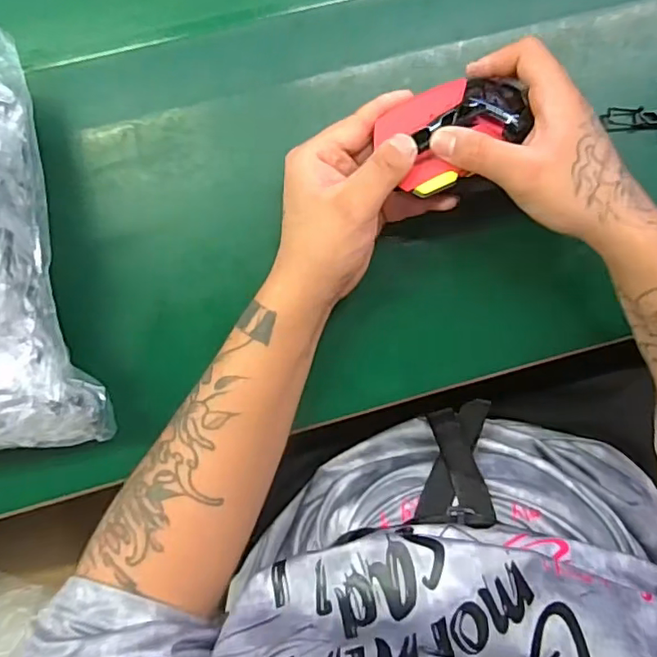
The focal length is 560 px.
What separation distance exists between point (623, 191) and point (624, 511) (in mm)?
292

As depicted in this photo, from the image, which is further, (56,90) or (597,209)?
(56,90)

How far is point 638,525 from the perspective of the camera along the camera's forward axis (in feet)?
1.561

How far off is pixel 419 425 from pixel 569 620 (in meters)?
0.215

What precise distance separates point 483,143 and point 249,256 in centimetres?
18.6

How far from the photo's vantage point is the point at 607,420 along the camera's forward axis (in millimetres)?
557

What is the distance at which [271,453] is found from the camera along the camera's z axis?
39.9cm

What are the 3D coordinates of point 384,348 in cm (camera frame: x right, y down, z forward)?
(4.5, 1.2, 42.8)

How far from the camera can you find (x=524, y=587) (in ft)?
1.092

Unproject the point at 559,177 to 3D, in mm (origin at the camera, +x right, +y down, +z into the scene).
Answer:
(135, -89, 308)

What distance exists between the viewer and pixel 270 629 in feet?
1.192

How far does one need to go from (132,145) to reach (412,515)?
0.338 m

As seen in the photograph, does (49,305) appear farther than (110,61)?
No

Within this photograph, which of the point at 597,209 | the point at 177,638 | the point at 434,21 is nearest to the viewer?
the point at 597,209

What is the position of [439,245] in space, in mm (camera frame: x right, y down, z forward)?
(84, -64, 406)

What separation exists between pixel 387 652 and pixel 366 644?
1.3 cm

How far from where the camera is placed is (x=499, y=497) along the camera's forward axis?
427mm

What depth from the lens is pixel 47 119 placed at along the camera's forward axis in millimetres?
408

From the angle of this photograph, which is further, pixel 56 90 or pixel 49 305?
pixel 56 90

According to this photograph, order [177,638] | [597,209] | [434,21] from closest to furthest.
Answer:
[597,209] → [177,638] → [434,21]

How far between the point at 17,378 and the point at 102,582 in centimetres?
12.8

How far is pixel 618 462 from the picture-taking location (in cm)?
52.4

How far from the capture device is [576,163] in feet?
1.013
